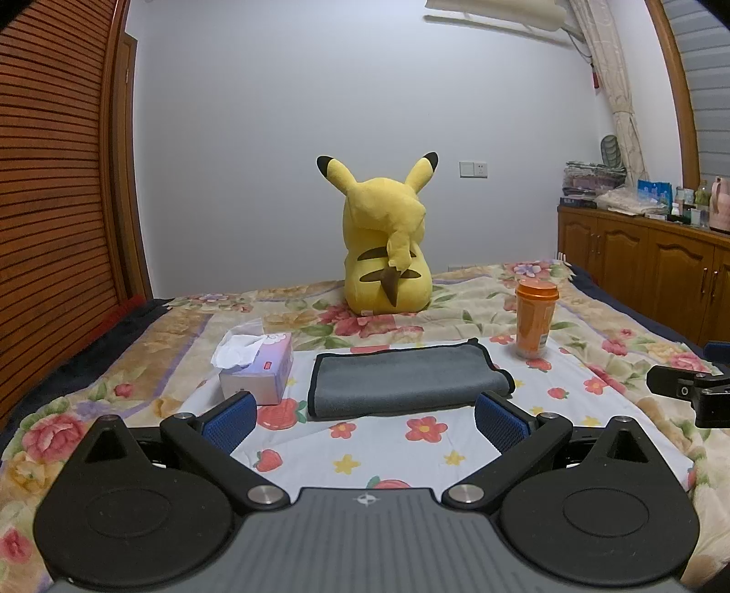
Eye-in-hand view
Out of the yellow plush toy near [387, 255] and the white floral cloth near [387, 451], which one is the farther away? The yellow plush toy.
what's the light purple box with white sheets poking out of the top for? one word tissues
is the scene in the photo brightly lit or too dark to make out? brightly lit
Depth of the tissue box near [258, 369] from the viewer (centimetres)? 47.4 cm.
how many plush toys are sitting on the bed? just one
